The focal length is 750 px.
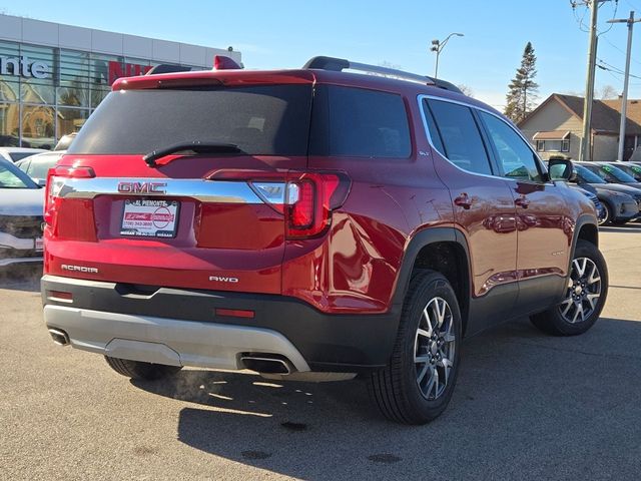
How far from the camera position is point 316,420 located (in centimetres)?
433

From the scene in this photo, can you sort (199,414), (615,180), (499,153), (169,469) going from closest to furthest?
(169,469)
(199,414)
(499,153)
(615,180)

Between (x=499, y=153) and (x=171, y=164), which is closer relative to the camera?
(x=171, y=164)

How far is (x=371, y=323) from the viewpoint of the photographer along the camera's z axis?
146 inches

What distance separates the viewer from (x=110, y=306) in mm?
3801

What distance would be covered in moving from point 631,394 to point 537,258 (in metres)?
1.22

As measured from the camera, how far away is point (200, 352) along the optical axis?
3670 millimetres

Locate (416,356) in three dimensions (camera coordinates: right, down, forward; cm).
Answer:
(54, 65, 420)

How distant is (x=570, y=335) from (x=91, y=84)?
27386 millimetres

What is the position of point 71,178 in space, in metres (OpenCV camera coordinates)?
(-1.35, -0.33, 4.08)

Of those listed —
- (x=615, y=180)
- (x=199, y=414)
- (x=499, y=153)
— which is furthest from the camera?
(x=615, y=180)

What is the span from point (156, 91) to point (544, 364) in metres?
3.48

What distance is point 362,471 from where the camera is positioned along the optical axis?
361 centimetres

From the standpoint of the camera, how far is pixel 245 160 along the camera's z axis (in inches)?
143

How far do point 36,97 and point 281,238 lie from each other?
28396mm

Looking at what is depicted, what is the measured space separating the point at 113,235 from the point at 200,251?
0.55 metres

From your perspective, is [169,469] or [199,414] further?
[199,414]

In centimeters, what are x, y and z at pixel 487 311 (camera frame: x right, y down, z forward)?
(112, 47, 504)

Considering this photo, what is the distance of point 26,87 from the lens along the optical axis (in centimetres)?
2872

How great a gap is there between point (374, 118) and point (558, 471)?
6.66ft

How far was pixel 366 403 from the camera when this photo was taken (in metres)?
4.64

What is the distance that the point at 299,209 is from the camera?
355cm

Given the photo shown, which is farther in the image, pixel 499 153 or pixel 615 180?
pixel 615 180
